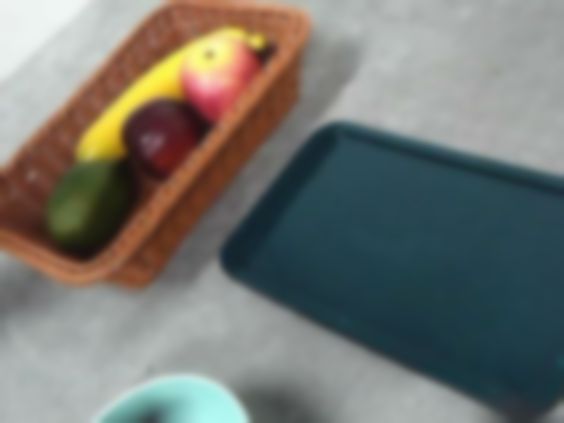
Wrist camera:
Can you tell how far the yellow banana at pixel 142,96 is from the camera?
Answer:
Around 56.8 cm.
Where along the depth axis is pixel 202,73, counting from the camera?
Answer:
Around 52.6 cm.
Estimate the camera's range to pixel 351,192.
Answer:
Around 48.1 cm.
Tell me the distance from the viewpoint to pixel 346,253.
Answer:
Around 44.8 cm.
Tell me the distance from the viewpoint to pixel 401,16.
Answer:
Around 59.6 cm.
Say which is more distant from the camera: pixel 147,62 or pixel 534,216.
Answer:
Pixel 147,62.
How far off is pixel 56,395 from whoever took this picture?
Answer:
Around 47.4 cm.
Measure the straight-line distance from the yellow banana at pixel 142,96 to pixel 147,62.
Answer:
Around 7.6 cm.
